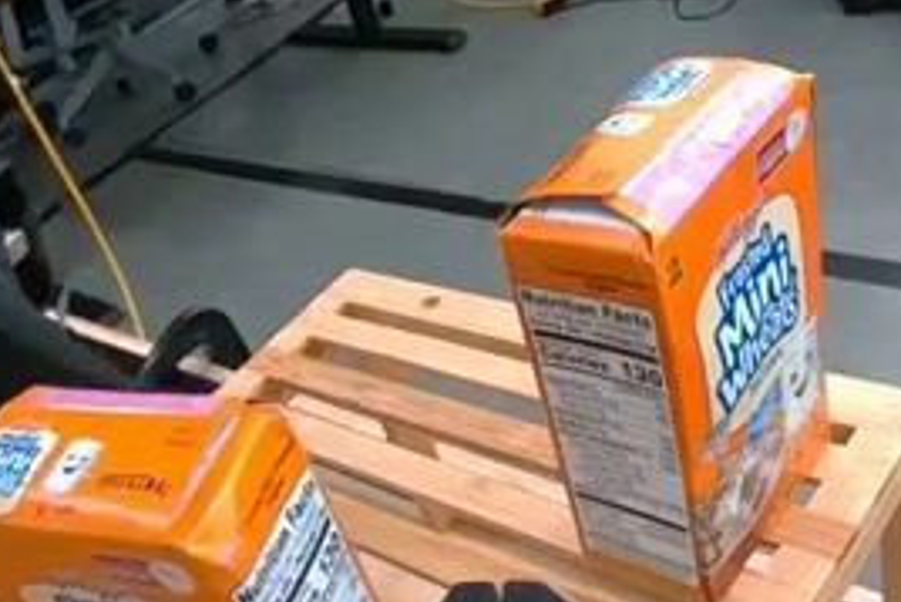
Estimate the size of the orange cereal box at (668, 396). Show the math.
Physical size: about 13.1 cm
Opposite edges: (653, 73), (677, 580)
Size in pixels = sqrt((677 - 653)^2 + (580 - 73)^2) = 508 px
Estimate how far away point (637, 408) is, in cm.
25.8
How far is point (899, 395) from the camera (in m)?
0.333
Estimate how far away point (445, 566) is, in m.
0.343
